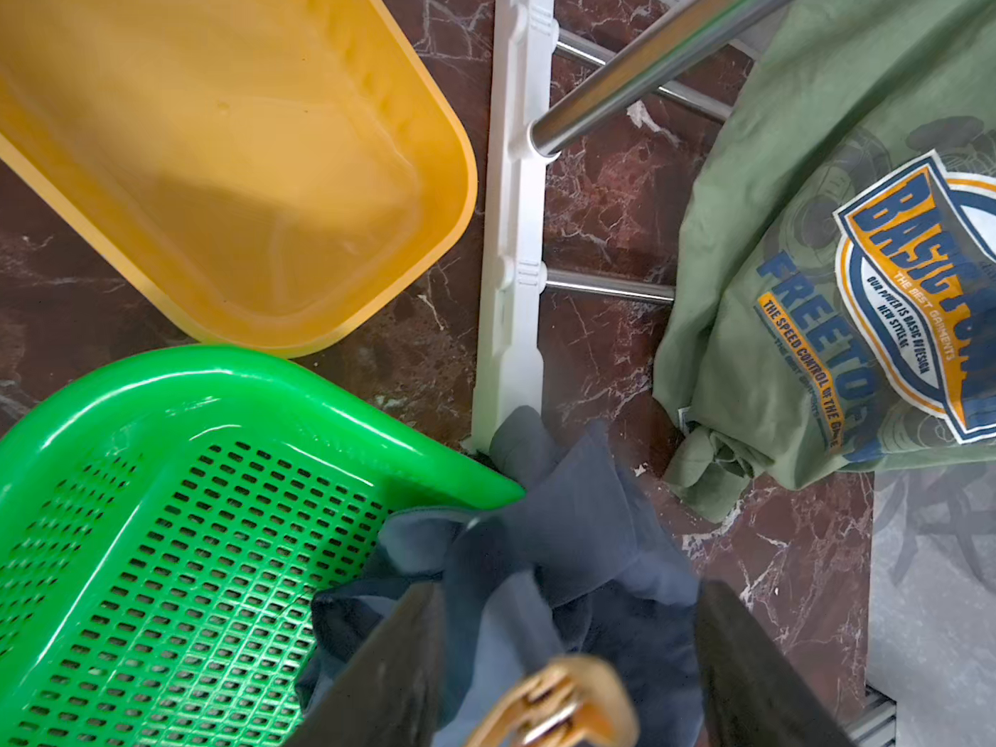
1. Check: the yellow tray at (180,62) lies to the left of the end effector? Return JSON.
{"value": true}
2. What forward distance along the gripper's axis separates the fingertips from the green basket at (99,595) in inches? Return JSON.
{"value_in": 3.6}
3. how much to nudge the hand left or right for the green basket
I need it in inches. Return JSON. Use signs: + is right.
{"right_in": -9.0}
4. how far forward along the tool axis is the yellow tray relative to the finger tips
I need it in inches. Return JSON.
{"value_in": 8.7}
